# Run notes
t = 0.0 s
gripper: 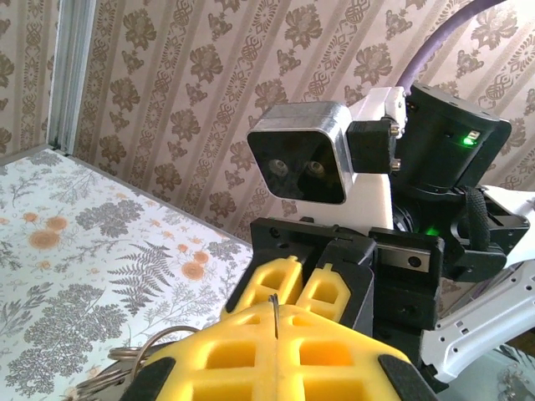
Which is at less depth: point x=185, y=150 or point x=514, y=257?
point x=514, y=257
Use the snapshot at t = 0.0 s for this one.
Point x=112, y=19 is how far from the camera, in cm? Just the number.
62.0
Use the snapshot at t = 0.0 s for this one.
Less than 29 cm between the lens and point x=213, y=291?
nope
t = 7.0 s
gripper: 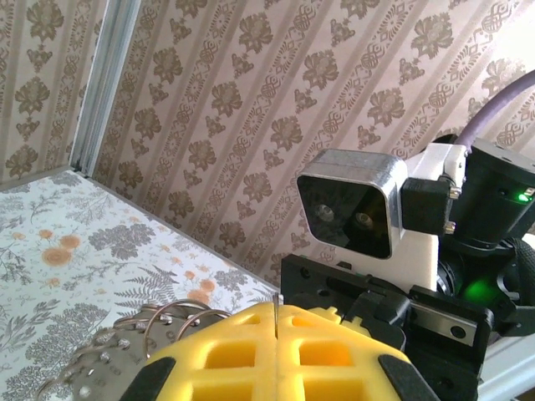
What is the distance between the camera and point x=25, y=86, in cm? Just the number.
55.5
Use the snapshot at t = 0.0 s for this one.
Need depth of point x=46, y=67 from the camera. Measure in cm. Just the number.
63.0
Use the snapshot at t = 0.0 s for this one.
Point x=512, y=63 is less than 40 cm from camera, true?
nope
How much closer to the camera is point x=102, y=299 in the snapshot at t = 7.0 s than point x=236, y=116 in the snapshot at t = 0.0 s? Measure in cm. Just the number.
17.1
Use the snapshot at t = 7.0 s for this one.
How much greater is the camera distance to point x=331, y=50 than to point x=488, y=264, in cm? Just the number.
37.1
